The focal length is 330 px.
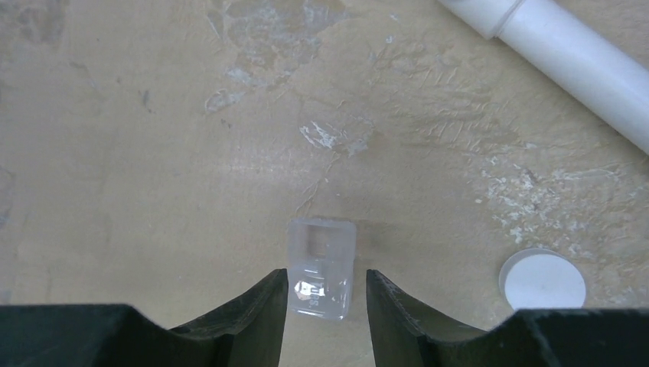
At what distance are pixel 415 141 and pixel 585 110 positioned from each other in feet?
0.293

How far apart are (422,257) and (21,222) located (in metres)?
0.337

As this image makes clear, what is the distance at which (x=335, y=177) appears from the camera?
0.213 m

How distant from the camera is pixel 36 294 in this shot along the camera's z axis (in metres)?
0.288

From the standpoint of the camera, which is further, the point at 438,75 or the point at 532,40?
the point at 438,75

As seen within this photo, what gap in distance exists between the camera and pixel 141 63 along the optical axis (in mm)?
247

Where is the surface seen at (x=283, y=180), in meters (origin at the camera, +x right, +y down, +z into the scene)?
(-0.031, -0.005, 0.223)

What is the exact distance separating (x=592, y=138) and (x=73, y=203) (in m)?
0.368

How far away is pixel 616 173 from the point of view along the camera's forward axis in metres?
0.173

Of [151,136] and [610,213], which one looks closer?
[610,213]

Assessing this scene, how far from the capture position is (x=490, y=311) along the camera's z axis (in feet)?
0.634

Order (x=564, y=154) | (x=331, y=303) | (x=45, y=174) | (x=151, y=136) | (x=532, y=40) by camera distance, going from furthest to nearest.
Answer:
1. (x=45, y=174)
2. (x=151, y=136)
3. (x=331, y=303)
4. (x=564, y=154)
5. (x=532, y=40)

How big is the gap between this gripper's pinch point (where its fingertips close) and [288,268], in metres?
0.083

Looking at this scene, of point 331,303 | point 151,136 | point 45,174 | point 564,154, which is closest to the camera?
point 564,154

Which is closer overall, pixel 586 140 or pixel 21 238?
pixel 586 140

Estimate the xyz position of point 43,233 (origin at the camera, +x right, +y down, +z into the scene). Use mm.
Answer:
(-247, 39, 282)

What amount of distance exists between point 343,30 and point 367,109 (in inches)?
2.07

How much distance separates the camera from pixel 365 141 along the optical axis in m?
0.207

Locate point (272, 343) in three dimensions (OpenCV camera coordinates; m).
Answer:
(-0.017, 0.046, 0.098)

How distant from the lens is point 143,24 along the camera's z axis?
245mm

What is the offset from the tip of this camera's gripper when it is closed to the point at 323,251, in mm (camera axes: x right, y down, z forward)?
(-2, 5, 68)

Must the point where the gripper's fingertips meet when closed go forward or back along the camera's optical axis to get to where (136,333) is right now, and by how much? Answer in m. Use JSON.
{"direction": "back", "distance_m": 0.110}

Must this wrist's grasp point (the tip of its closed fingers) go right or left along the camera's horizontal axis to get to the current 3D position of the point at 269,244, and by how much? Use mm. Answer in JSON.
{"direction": "left", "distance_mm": 40}

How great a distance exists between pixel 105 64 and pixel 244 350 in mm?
277

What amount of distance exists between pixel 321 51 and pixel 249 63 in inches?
1.98

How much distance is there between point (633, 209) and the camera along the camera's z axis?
172mm

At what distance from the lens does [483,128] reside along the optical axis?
18.9 centimetres
